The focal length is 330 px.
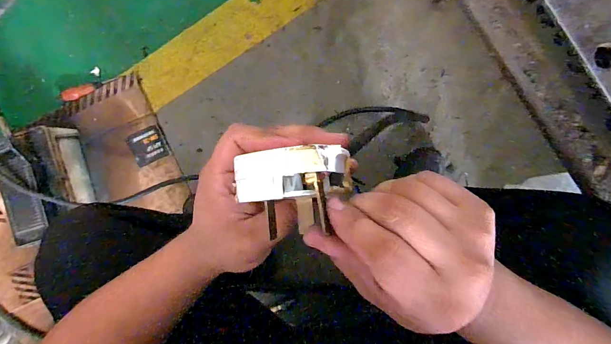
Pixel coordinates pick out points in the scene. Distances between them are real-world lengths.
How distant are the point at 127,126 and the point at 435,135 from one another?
2.539 ft

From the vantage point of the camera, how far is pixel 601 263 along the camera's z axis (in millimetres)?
474

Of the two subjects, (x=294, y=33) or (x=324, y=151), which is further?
(x=294, y=33)

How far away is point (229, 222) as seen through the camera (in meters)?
0.228

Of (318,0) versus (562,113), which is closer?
(562,113)

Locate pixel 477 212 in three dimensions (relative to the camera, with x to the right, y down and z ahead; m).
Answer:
(0.098, 0.023, 0.191)

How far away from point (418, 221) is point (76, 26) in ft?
3.196

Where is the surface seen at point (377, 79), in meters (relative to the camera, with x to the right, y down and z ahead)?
(0.174, -0.225, 0.804)

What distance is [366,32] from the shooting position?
78.2cm

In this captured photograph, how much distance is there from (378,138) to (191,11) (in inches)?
23.52

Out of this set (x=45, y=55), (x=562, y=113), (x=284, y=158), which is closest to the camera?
(x=284, y=158)

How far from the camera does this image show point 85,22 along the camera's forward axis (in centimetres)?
80.7

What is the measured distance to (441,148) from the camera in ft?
2.680

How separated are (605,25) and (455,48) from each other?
18.91 inches

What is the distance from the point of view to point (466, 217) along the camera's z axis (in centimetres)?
18.7

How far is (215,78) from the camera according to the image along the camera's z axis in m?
0.768

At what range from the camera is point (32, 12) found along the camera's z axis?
0.743 metres

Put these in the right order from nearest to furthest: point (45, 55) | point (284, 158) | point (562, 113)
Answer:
point (284, 158) → point (562, 113) → point (45, 55)

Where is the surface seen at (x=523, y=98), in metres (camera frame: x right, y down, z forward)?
(0.267, -0.090, 0.412)

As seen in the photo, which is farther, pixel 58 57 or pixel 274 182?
pixel 58 57

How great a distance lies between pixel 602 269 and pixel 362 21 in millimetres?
643

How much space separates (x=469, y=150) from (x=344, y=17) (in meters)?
0.433

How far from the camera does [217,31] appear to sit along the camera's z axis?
2.590 feet
